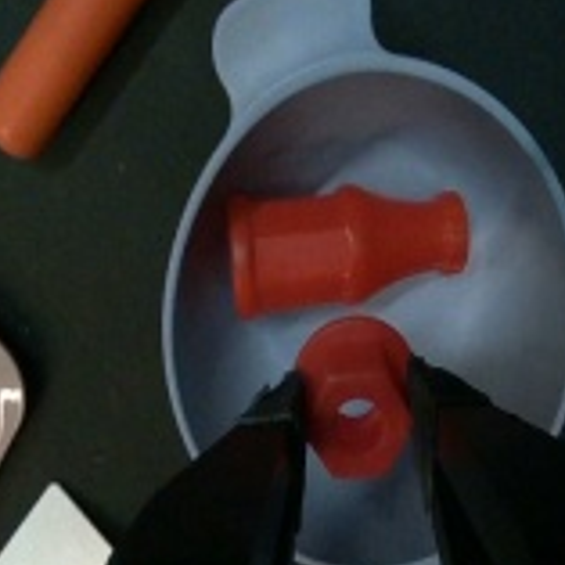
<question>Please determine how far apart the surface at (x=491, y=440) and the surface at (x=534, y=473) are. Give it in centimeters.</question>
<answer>1.2</answer>
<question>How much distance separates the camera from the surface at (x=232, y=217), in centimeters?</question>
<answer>16.9</answer>
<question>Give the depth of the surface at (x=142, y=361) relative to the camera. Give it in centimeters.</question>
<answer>22.1</answer>
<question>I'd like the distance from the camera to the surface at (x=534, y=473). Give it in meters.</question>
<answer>0.084</answer>
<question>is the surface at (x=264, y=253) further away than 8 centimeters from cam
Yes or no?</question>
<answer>yes</answer>
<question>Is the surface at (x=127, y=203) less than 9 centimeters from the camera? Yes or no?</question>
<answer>no</answer>
